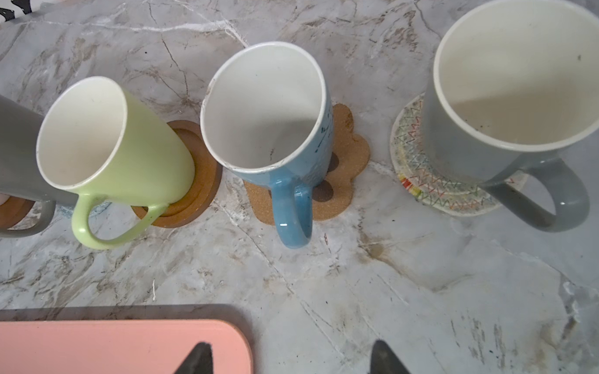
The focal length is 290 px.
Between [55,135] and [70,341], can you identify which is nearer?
[55,135]

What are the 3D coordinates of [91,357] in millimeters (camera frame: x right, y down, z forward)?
(-205, 157, 280)

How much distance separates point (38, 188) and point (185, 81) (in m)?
0.179

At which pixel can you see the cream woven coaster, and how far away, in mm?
(417, 175), 247 mm

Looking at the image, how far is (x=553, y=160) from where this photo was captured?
0.487ft

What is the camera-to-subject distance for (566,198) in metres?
0.144

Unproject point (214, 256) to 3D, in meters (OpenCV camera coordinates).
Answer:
(-0.082, 0.062, 0.279)

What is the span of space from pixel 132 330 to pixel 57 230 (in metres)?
0.158

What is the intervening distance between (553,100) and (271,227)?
0.706ft

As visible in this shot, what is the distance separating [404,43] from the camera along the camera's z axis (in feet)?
0.943

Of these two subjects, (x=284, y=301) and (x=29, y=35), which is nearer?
(x=284, y=301)

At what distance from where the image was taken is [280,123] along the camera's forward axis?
257mm

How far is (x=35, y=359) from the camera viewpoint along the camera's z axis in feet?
0.967

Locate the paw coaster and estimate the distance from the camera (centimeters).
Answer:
(349, 148), 26.7 centimeters

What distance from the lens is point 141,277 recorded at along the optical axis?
291 millimetres

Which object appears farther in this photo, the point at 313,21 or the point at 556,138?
the point at 313,21

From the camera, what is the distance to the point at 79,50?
404 millimetres

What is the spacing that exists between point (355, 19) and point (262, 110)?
0.157 meters

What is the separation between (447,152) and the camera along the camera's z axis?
180 mm
